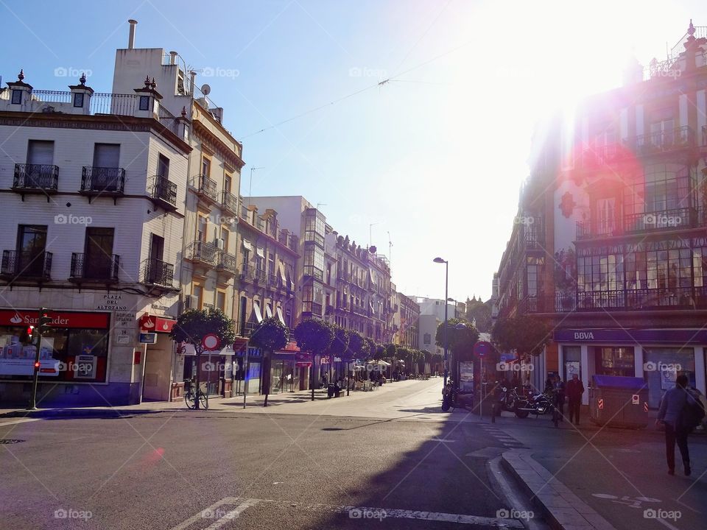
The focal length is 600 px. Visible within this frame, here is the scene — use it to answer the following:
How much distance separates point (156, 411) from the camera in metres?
22.4

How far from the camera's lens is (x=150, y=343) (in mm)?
25766

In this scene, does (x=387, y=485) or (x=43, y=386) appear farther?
(x=43, y=386)

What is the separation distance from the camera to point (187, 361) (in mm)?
30797

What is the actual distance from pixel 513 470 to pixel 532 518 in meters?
2.94

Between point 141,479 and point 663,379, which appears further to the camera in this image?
point 663,379

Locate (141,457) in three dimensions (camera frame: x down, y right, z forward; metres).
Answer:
(3.33, -3.66, 10.41)

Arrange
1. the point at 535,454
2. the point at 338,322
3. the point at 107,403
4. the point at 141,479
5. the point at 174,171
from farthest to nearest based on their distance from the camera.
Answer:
the point at 338,322, the point at 174,171, the point at 107,403, the point at 535,454, the point at 141,479

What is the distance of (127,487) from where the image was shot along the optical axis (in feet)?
25.7

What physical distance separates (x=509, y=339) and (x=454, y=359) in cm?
677

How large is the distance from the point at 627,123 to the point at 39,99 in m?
28.9

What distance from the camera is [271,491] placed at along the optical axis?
7.86 meters

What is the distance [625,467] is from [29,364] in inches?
906

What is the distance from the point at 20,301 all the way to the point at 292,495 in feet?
71.7

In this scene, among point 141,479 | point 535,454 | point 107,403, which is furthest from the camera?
point 107,403

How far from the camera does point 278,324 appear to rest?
3250 centimetres

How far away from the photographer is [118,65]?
3136cm

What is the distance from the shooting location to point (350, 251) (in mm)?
66688

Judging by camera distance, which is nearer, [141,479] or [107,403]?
[141,479]

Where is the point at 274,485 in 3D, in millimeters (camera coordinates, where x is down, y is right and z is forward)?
(3017, -1083, 8242)

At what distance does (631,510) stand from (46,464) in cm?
857

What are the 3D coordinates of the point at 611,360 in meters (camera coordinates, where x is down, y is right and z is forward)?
(4.85, 13.13, 30.66)

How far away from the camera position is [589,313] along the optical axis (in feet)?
101
